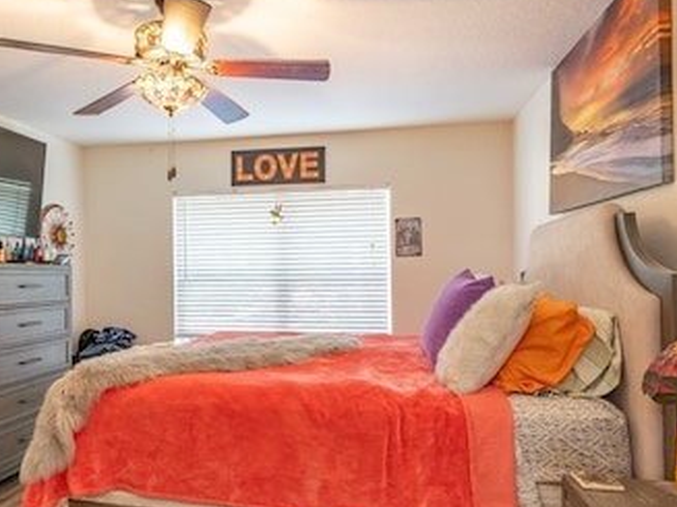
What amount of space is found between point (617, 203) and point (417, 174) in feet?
7.16

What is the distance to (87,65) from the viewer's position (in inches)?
111

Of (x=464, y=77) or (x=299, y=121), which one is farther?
(x=299, y=121)

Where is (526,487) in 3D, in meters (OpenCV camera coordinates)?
(0.56, 0.72, 1.74)

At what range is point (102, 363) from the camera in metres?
2.00

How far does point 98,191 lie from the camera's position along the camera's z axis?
15.6ft

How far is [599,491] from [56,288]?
3353 millimetres

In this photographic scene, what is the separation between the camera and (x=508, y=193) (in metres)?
4.41

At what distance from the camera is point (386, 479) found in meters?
1.76

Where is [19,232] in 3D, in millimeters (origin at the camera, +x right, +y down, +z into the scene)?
(-2343, -152, 3716)

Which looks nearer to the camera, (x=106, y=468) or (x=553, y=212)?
(x=106, y=468)

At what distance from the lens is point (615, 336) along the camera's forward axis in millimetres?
2015

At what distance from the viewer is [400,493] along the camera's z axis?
5.79 ft

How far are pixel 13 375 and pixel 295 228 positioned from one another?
95.5 inches

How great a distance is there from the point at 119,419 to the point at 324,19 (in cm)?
191

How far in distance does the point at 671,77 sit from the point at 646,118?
163 millimetres

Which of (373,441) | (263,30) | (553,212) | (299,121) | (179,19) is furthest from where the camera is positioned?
(299,121)

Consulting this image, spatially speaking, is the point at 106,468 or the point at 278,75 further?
the point at 278,75

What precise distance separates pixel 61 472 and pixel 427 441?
52.0 inches

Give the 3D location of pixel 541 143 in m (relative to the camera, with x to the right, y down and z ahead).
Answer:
(1.20, -0.66, 3.57)

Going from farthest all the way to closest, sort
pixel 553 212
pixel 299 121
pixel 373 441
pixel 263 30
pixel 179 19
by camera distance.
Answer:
pixel 299 121
pixel 553 212
pixel 263 30
pixel 179 19
pixel 373 441

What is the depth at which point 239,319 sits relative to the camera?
4.68 metres

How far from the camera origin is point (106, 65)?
9.36ft
